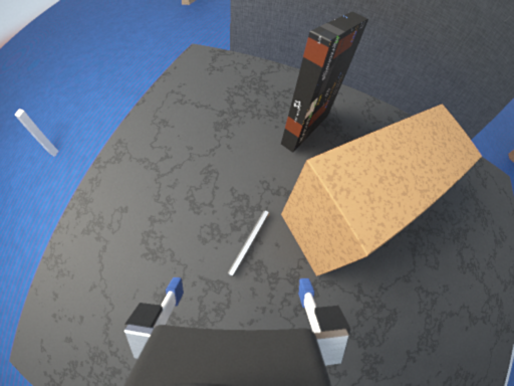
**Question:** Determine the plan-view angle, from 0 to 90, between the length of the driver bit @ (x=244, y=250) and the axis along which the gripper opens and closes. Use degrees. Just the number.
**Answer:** 61

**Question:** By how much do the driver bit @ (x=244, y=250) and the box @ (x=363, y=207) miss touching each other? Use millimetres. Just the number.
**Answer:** 13

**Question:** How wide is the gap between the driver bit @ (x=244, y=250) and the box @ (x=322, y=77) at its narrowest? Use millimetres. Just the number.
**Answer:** 89

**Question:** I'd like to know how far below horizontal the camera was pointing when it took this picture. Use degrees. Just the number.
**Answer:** 65

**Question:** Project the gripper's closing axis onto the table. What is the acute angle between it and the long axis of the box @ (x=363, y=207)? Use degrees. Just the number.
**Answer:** 27

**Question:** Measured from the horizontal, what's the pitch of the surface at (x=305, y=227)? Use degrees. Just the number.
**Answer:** 90

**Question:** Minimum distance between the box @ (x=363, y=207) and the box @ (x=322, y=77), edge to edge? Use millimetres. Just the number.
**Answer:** 65

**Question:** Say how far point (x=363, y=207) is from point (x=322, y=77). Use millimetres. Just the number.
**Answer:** 127

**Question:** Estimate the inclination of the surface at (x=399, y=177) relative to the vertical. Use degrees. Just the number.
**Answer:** 90

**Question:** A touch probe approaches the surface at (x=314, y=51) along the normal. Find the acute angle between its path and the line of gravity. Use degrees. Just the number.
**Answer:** 90

